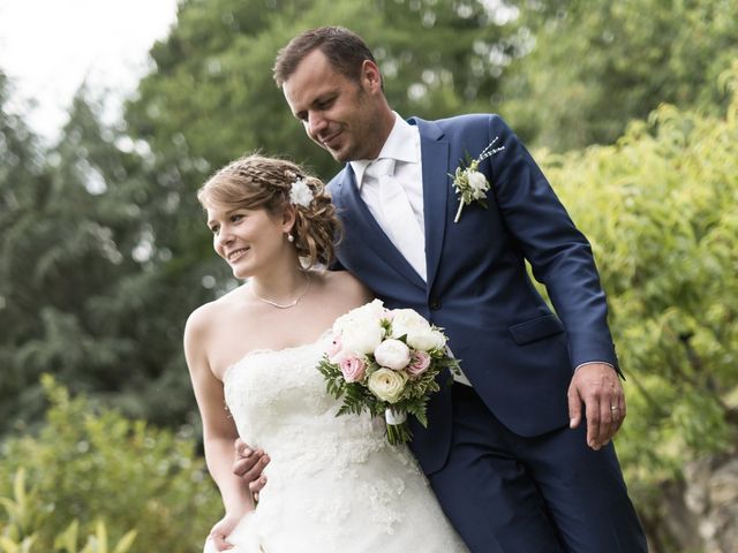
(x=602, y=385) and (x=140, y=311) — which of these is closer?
(x=602, y=385)

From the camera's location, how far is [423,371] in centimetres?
312

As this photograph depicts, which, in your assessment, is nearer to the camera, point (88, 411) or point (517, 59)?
point (88, 411)

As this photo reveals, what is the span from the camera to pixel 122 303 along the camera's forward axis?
2139 centimetres

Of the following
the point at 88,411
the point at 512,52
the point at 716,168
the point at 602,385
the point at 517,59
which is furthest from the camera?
the point at 512,52

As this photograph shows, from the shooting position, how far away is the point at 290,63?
354 centimetres

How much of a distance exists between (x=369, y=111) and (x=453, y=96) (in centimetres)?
1792

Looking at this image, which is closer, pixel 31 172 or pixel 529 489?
pixel 529 489

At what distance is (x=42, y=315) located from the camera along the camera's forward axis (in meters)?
20.5

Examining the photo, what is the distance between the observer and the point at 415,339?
3105mm

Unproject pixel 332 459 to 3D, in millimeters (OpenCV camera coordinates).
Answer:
(-115, 581, 3441)

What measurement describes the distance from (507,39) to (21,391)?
11.8 m

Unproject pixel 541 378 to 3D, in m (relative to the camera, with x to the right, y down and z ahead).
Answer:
(0.53, 0.31, 3.33)

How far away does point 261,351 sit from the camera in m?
3.54

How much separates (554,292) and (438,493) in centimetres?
73

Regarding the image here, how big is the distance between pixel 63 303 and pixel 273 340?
19.3 meters

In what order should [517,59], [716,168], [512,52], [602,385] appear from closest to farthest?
1. [602,385]
2. [716,168]
3. [517,59]
4. [512,52]

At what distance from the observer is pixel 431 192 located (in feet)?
11.3

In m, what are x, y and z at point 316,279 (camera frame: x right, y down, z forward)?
(-0.18, 0.01, 3.76)

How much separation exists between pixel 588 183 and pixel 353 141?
7.48 feet

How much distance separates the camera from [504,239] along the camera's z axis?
11.2 ft

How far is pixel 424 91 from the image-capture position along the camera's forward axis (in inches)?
874

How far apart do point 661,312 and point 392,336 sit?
2.90m
